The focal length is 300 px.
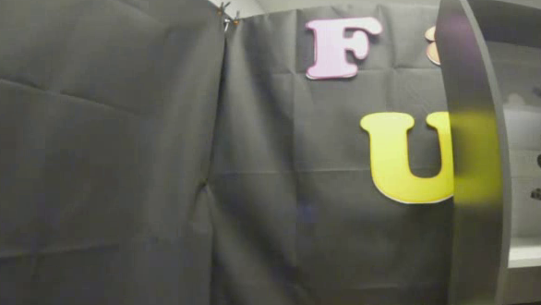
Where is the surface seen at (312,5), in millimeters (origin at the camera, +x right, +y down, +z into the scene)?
(374, -1807, 2769)

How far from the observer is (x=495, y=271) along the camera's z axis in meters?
0.329

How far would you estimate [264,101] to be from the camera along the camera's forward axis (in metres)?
1.101

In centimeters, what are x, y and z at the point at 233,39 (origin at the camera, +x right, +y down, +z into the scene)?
(-18.3, -59.7, 126.9)

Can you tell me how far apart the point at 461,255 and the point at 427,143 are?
439 millimetres

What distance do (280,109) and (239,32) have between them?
1.763 ft

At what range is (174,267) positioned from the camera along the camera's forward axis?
0.820m

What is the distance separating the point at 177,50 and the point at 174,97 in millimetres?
223

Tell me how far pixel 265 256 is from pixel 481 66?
0.890m

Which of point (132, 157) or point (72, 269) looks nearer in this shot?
point (72, 269)

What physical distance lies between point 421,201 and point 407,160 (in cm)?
15.5

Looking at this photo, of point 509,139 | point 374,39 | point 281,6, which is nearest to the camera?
point 509,139

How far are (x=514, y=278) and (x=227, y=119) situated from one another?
3.588 ft

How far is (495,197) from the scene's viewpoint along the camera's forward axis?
0.372 meters

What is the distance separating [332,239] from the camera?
0.886m

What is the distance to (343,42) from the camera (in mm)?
1084

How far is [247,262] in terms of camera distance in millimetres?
957

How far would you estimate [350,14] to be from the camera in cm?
114.1

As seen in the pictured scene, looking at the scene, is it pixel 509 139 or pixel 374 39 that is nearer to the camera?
pixel 509 139

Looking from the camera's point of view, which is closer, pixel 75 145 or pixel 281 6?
pixel 75 145

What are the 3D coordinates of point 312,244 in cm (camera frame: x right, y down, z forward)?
(13.4, 33.7, 90.4)

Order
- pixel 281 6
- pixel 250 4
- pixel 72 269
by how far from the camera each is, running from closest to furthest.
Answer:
1. pixel 72 269
2. pixel 250 4
3. pixel 281 6

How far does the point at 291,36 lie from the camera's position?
1.176 m
